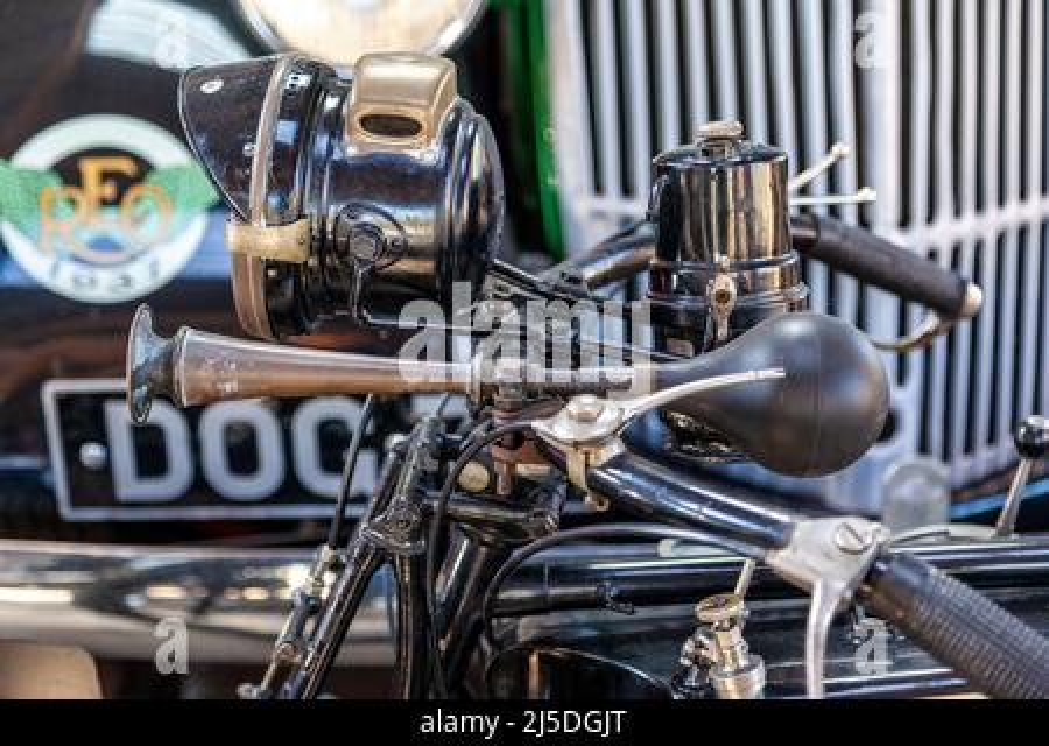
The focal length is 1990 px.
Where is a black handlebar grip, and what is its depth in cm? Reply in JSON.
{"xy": [886, 266], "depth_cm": 130.2}
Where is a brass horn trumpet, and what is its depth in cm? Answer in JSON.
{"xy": [264, 371], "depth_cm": 100.3}
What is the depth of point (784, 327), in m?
0.988
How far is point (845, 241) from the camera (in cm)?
128.9
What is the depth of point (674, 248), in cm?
113.6
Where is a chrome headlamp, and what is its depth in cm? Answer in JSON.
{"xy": [346, 185], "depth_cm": 103.7}
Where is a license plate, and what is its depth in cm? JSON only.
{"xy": [199, 455], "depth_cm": 153.9}
